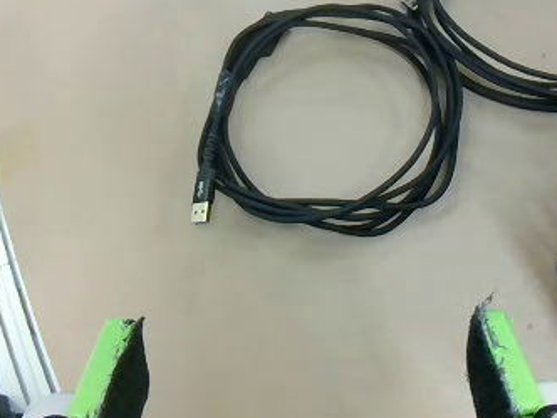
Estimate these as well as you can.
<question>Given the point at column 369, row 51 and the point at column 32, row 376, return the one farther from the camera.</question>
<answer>point at column 32, row 376</answer>
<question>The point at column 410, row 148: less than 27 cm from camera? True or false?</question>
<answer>false</answer>
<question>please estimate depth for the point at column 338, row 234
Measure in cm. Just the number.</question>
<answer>37.1</answer>
